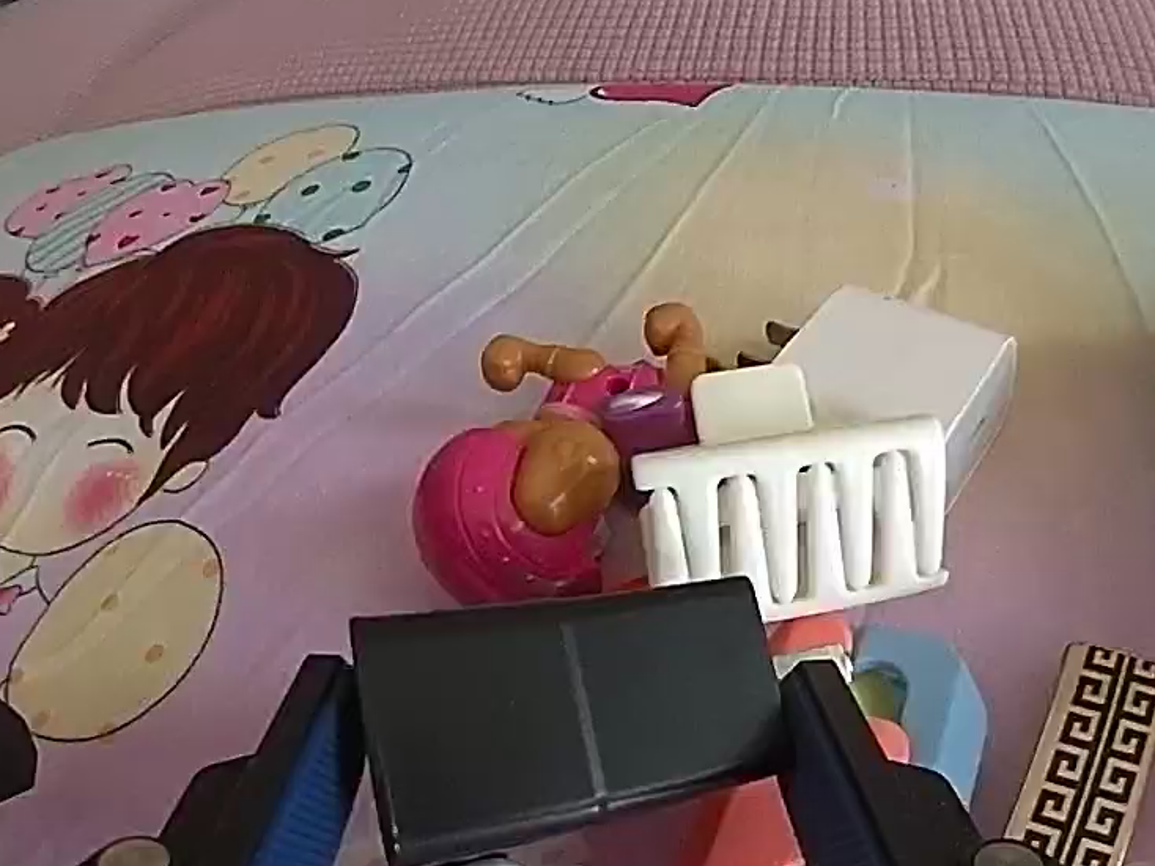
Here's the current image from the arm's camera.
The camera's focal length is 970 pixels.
Would denying that the gold patterned bar is to the left of the pink ball toy be a mistake?
=> no
Drawing a vertical line through the gold patterned bar, how many of the white toy crib and the gold patterned bar lie strictly to its left in the picture: one or none?
=> one
Using top-left origin pixel coordinates, which of the white toy crib or the gold patterned bar has the minimum vertical coordinate?
=> the white toy crib
Suppose another picture is butted against this photo's right edge. Is the white toy crib nearer that shared border than the opposite edge?
=> yes
